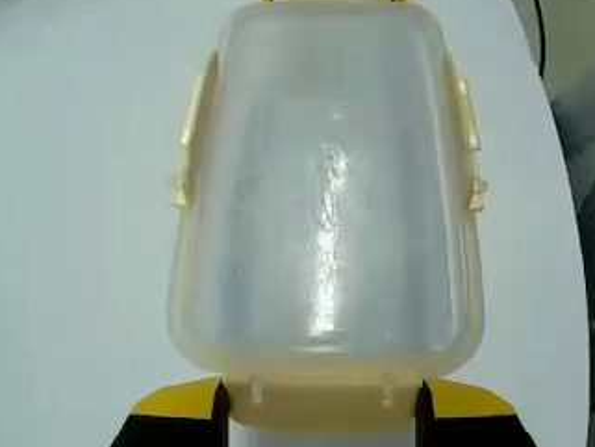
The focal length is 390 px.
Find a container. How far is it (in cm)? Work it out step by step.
Position in the image: (325, 282)
Edge pixels: (182, 214), (473, 214)
Apparent size = 473 − 182 = 291 px
Actual size ≈ 11.1 cm
Distance from the camera = focal length × actual size ÷ apparent size = 390 × 11.1 ÷ 291 = 14.9 cm
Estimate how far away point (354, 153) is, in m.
0.16
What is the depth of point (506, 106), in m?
0.27
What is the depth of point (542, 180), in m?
0.25
